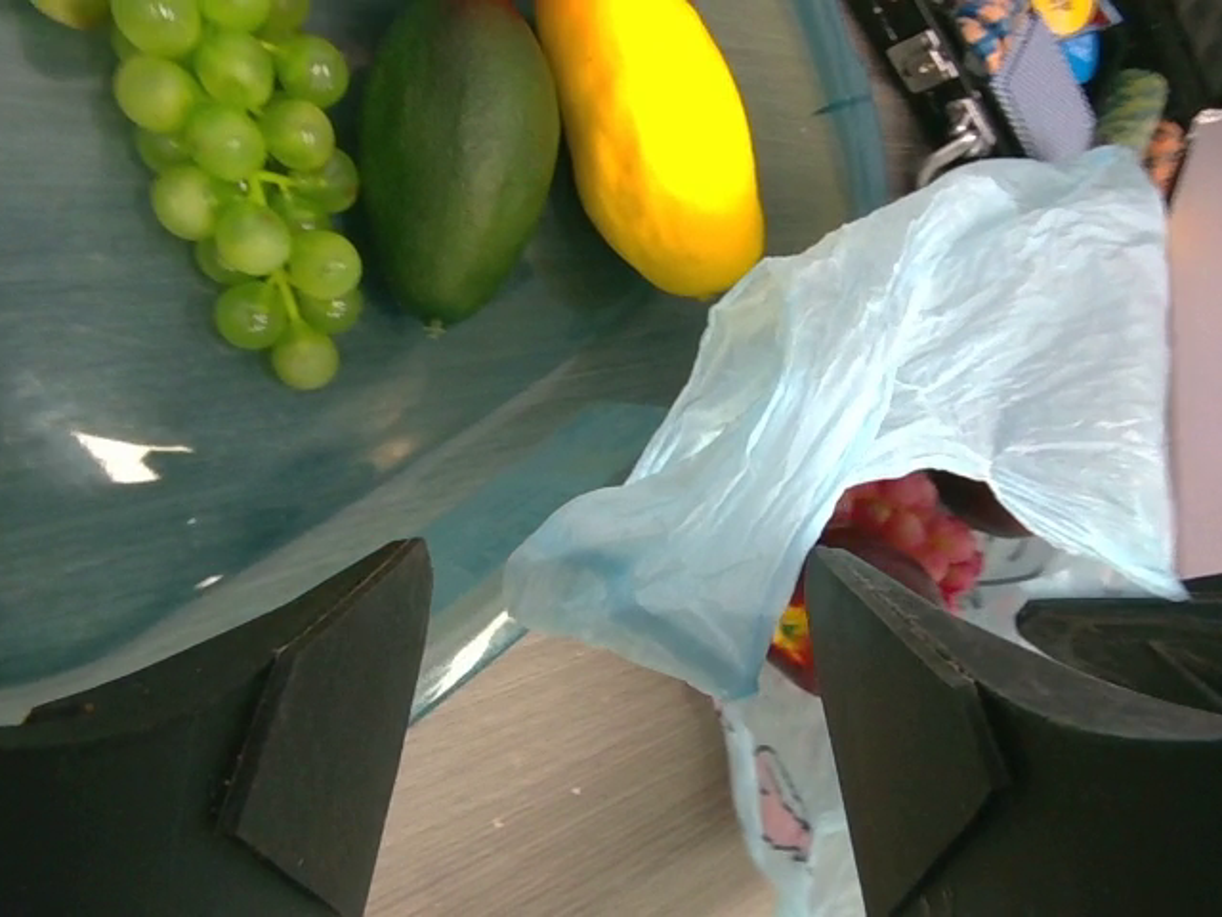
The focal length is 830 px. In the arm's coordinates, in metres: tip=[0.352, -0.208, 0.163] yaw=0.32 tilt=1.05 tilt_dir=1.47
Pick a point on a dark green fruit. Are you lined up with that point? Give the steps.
Dark green fruit: at (459, 119)
Going straight down, the gripper lands at: (612, 562)
Offset right in the picture ~ 0.007 m (measured in the arm's xy plane; from this camera angle, the point appears left of the landing spot)
Offset up in the picture ~ 0.116 m
Picture right, in the arm's axes = (cos(yaw), sin(yaw)) = (cos(0.32), sin(0.32)) = (0.949, 0.315)
Picture up, in the arm's axes = (-sin(yaw), cos(yaw)) = (-0.315, 0.949)
Move = offset right * picture right + offset up * picture up = 0.007 * (0.949, 0.315) + 0.116 * (-0.315, 0.949) = (-0.030, 0.112) m
Goal = tip + move = (0.352, -0.208) + (-0.030, 0.112) = (0.322, -0.096) m
Distance to move = sqrt((-0.030)**2 + 0.112**2) = 0.116 m
Lined up (within 0.02 m)? 0.116 >= 0.02, so no
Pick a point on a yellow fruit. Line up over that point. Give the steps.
Yellow fruit: at (655, 123)
Going straight down, the gripper lands at: (612, 562)
Offset right in the picture ~ 0.079 m
Offset up in the picture ~ 0.135 m
Picture right, in the arm's axes = (cos(yaw), sin(yaw)) = (cos(0.32), sin(0.32)) = (0.949, 0.315)
Picture up, in the arm's axes = (-sin(yaw), cos(yaw)) = (-0.315, 0.949)
Move = offset right * picture right + offset up * picture up = 0.079 * (0.949, 0.315) + 0.135 * (-0.315, 0.949) = (0.032, 0.153) m
Goal = tip + move = (0.352, -0.208) + (0.032, 0.153) = (0.384, -0.055) m
Distance to move = sqrt(0.032**2 + 0.153**2) = 0.156 m
Lined up before the move (within 0.02 m)? 0.156 >= 0.02, so no
